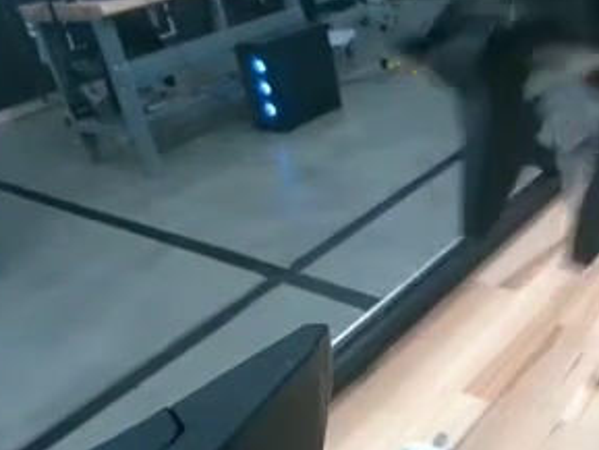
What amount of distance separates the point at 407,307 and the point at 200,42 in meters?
3.947

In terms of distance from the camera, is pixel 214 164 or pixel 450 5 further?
pixel 214 164

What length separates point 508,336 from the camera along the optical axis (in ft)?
1.528

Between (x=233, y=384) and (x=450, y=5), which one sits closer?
(x=233, y=384)

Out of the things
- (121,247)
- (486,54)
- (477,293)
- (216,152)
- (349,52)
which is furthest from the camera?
(349,52)

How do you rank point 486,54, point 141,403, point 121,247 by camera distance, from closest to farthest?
point 486,54, point 141,403, point 121,247

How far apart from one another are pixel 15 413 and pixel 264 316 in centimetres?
78.1

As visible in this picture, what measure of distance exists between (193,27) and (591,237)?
13.994 feet

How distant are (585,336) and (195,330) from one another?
2.032 meters

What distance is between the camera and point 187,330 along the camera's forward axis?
7.857ft

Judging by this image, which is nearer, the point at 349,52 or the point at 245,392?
the point at 245,392

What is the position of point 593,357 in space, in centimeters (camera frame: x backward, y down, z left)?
(-42.2, 9.0, -19.6)

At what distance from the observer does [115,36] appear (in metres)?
3.830

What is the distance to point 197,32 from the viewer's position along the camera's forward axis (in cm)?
427.9

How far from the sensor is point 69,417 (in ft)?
6.935

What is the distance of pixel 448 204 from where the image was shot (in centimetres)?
279.0

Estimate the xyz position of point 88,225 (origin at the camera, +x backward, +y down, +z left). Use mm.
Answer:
(-3489, 2, 987)

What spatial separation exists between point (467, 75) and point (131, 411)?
197.4 centimetres

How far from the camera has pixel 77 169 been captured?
433.9cm

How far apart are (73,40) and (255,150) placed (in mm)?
1341

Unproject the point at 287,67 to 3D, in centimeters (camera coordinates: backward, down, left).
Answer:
(-412.2, -94.0, 5.8)

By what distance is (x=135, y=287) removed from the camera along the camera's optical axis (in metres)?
2.775

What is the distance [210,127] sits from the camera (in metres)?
4.562
